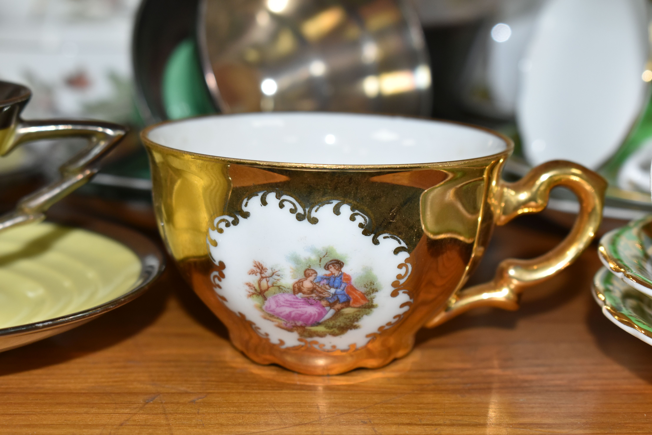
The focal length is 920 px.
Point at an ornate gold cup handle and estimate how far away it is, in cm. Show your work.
Location: (548, 262)
Edges: (432, 326), (589, 169)
Size in pixels = sqrt((589 - 432)^2 + (326 - 169)^2) = 222 px
Real size ≈ 5.1 cm
Depth = focal length * real size / size in pixels = 920 * 5.1 / 222 = 21.1 cm
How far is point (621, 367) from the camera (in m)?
0.217
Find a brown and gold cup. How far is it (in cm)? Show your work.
Location: (347, 227)
Edges: (161, 223), (594, 230)
Size in pixels = sqrt((594 - 161)^2 + (230 - 223)^2) = 433 px
Real size ≈ 9.4 cm
Depth = focal length * real size / size in pixels = 920 * 9.4 / 433 = 20.0 cm
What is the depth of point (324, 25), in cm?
30.8
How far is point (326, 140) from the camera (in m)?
0.252
